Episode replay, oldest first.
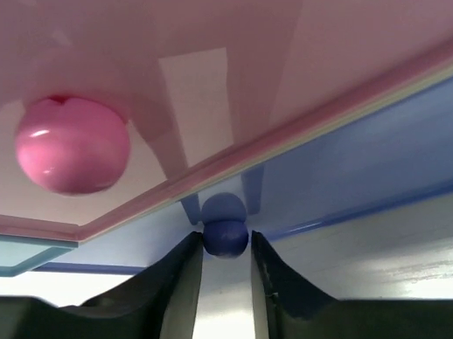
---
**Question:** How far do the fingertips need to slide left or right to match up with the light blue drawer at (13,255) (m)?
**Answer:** 0.093 m left.

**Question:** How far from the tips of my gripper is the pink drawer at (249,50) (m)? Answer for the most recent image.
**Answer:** 0.105 m.

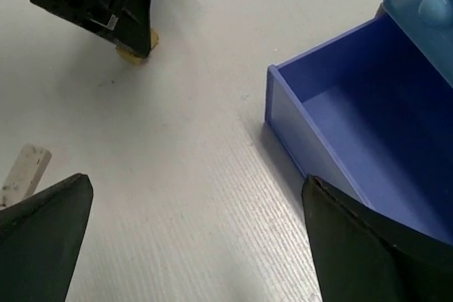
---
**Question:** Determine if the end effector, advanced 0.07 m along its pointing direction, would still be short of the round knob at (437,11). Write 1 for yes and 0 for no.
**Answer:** 1

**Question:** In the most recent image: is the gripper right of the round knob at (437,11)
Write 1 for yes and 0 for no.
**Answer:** 0

